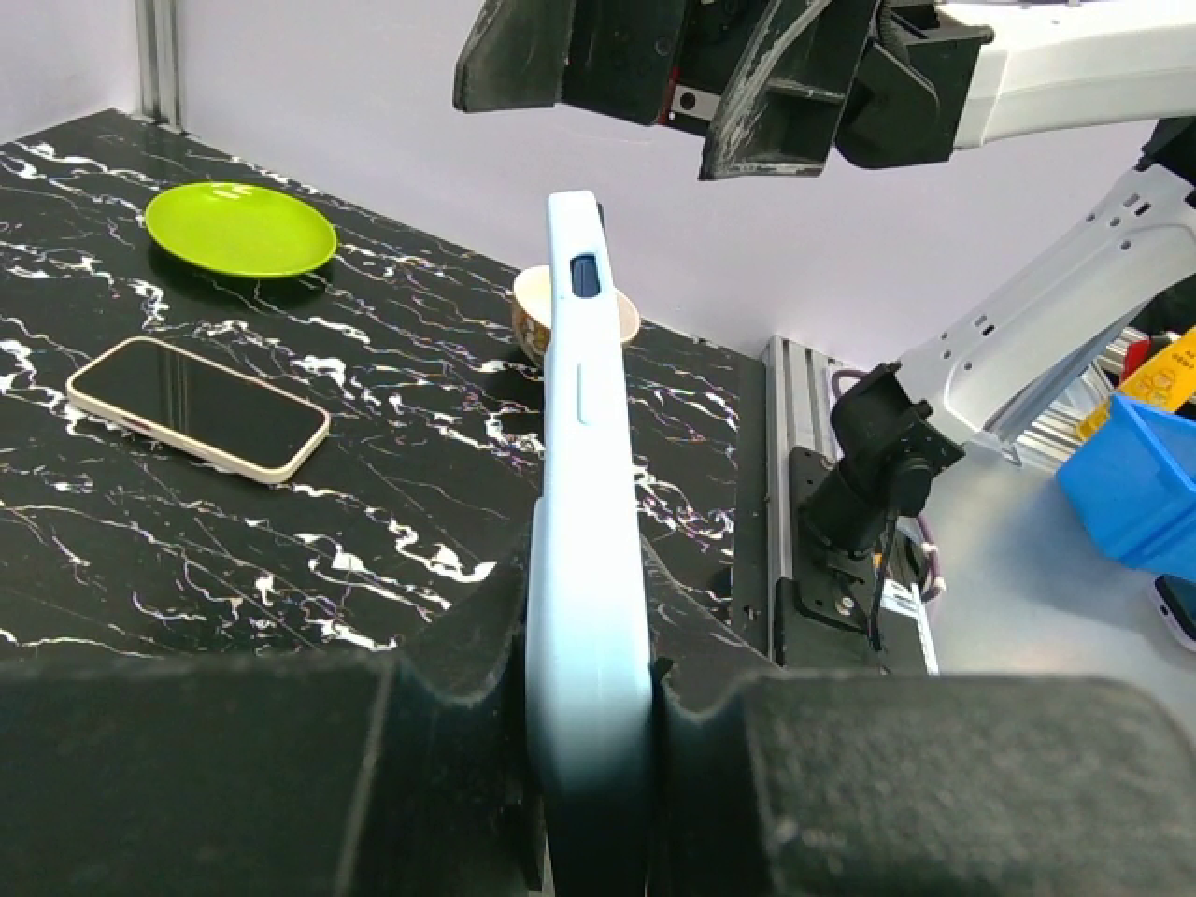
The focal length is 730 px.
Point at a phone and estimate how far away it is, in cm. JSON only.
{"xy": [152, 387], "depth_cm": 48.0}
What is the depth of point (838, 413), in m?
0.561
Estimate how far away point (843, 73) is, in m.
0.233
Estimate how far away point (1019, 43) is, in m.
0.328
